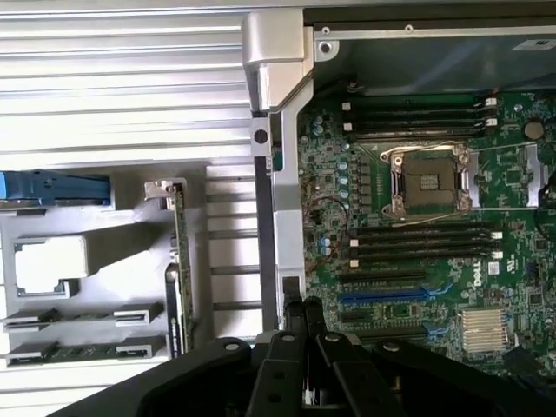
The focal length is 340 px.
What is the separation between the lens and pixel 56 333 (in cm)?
36.1

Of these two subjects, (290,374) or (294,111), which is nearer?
(290,374)

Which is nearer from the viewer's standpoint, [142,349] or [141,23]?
[142,349]

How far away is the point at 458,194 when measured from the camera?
0.357 meters

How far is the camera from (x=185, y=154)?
36.9 centimetres

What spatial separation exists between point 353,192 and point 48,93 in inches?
13.58

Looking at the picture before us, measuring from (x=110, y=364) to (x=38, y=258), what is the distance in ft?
0.448

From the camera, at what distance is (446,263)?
36.2 cm

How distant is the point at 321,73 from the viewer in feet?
0.933

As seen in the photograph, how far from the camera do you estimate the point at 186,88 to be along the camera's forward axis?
14.56 inches

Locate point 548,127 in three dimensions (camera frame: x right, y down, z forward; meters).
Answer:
(0.288, -0.091, 0.359)

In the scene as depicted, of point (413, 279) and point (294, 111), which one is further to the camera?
point (413, 279)

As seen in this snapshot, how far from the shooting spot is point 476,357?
0.366 meters

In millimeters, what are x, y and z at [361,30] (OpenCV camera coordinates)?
(51, -109, 203)

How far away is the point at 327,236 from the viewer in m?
0.358

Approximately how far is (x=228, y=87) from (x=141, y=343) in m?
0.283

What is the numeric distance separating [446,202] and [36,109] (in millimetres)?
450
